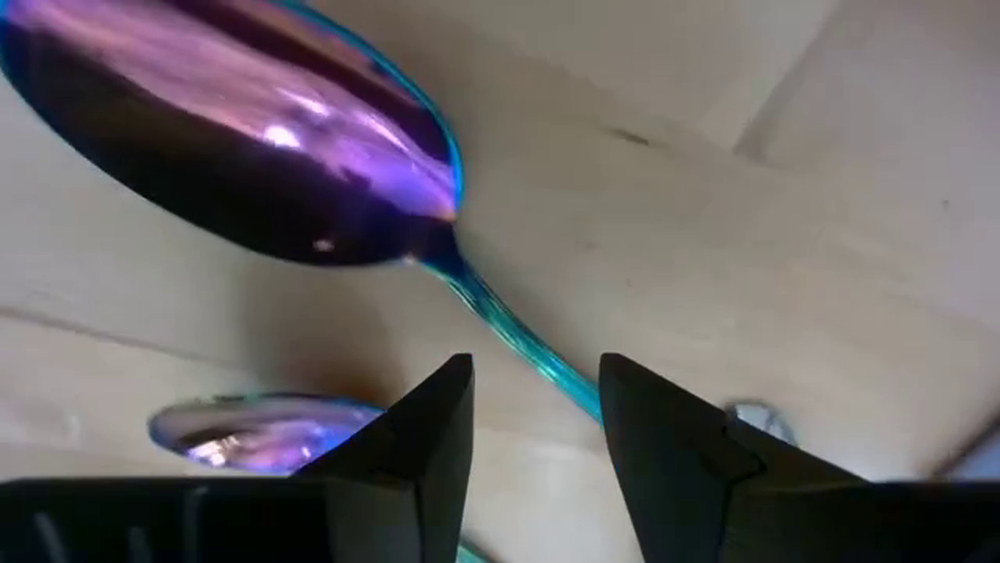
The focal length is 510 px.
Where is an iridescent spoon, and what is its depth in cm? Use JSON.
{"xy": [227, 100], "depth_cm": 7.9}
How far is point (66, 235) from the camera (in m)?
0.099
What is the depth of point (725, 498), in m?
0.061
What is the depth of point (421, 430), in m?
0.068
